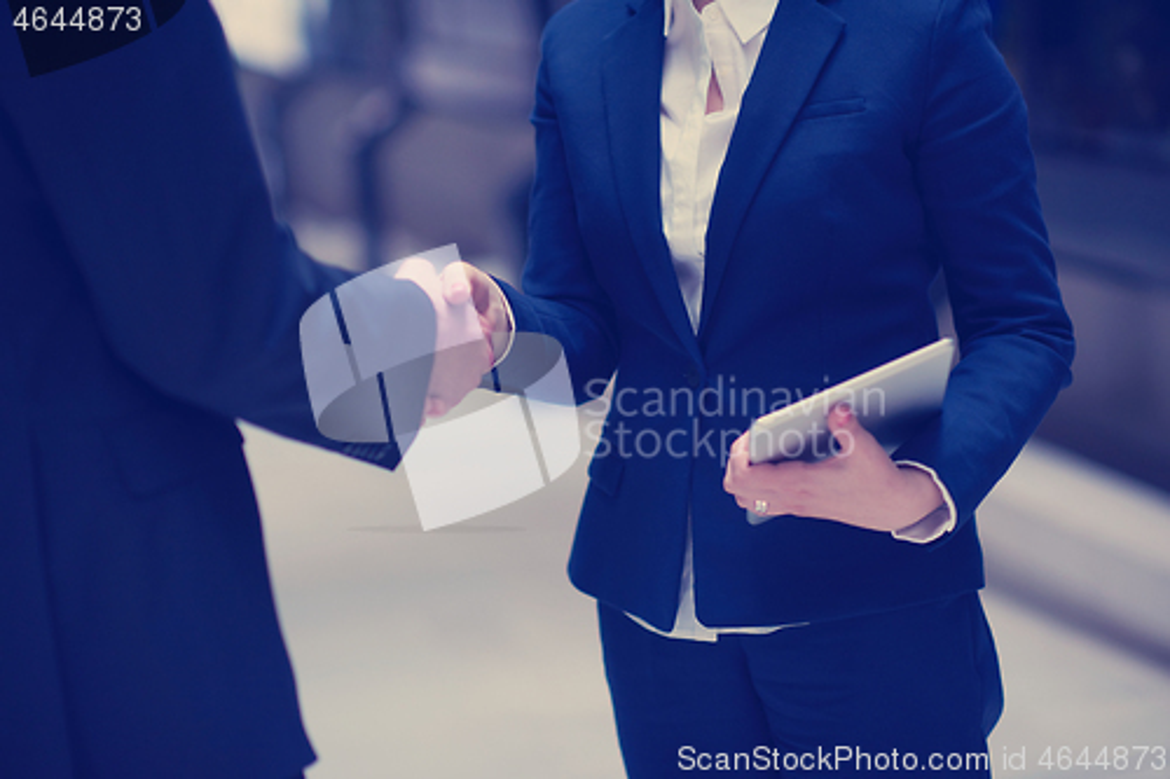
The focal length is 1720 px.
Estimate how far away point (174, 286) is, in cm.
146.3
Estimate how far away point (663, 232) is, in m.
1.667
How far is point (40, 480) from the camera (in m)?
1.541
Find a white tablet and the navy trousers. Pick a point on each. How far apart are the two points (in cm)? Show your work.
White tablet: at (869, 401), depth ≈ 149.5 cm
Navy trousers: at (810, 695), depth ≈ 167.1 cm
Difference in the image plane ≈ 28.9 cm
Depth difference = 167.1 - 149.5 = 17.6 cm
Straight-line distance = √(difference in the image plane² + depth difference²) = √(28.9² + 17.6²) = 33.8 cm
